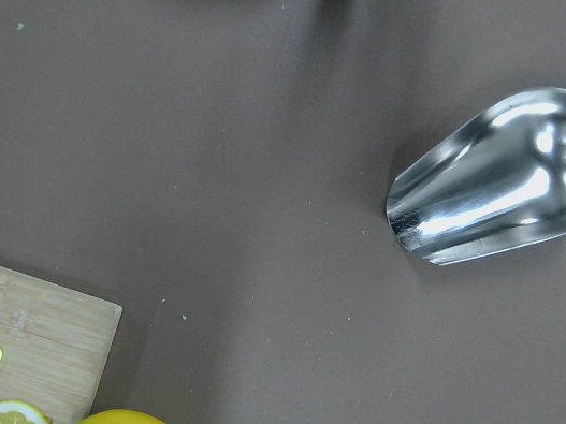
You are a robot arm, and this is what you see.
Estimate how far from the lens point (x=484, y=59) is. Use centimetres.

I'd say 37.2 centimetres.

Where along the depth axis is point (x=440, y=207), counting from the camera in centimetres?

Looks like 34.9 centimetres.

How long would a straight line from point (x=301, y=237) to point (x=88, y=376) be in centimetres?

Best guess: 17.7 centimetres.

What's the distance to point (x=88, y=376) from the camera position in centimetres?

33.6 centimetres.

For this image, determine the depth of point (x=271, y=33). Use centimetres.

The depth is 36.8 centimetres.

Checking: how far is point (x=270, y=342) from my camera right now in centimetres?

Depth: 35.7 centimetres.

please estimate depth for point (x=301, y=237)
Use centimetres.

I'd say 36.1 centimetres.

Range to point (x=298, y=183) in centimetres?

That's 36.3 centimetres.

